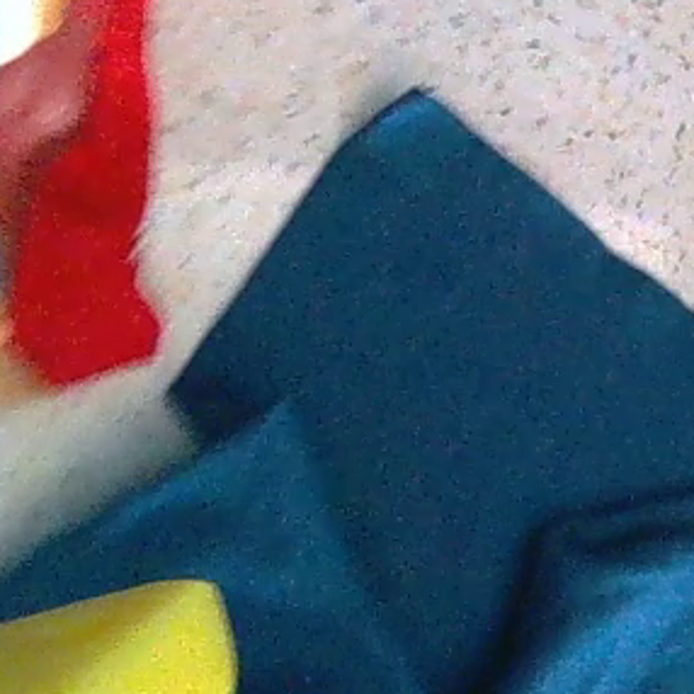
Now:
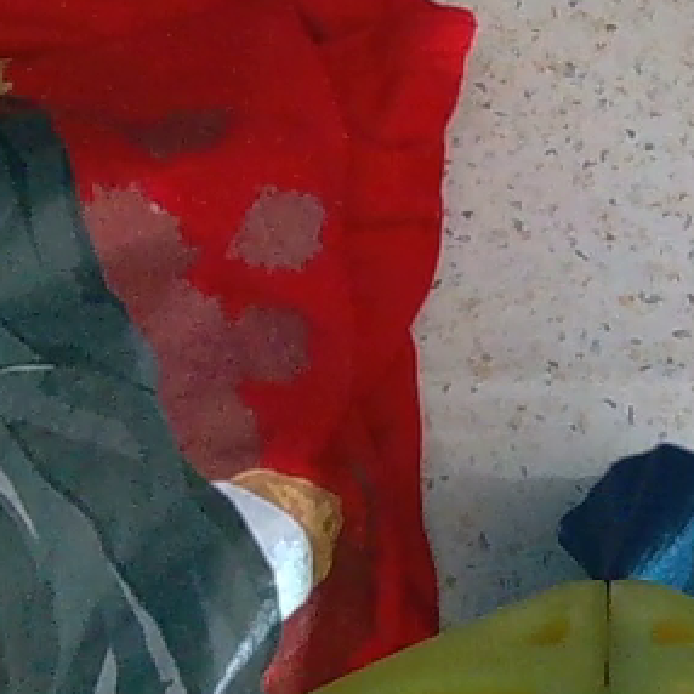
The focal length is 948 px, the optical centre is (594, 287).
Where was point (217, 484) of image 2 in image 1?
out of view
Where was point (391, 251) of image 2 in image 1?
out of view
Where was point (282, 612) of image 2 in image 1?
out of view
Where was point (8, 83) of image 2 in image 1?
out of view
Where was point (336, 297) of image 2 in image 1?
out of view
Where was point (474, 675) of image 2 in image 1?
on the gripper
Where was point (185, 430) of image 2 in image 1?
out of view
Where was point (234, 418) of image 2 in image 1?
out of view
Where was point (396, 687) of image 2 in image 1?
on the gripper
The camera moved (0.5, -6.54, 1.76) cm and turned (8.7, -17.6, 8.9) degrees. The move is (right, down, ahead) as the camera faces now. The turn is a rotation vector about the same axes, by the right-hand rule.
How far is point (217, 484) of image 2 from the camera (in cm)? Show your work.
In image 1: out of view, so can't triangulate
Depth by eye ≈ 17.8 cm
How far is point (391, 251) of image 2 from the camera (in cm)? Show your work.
In image 1: out of view, so can't triangulate
Depth by eye ≈ 22.3 cm
